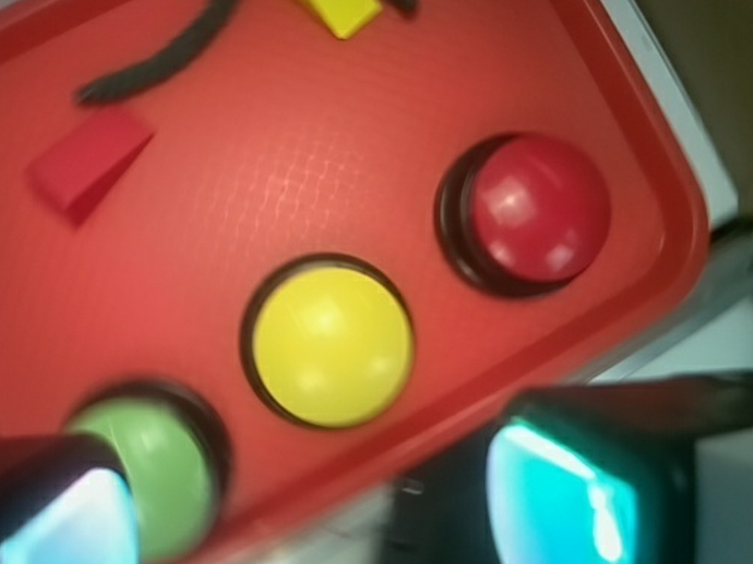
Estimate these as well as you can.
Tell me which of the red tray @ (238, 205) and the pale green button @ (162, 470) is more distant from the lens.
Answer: the red tray
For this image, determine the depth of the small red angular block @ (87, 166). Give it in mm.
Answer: 246 mm
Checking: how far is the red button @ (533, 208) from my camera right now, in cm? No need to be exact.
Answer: 23 cm
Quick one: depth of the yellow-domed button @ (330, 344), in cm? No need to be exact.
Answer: 22 cm
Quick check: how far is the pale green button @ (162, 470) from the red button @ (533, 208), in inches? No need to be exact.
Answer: 8 in
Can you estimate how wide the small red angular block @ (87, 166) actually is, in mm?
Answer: 33 mm
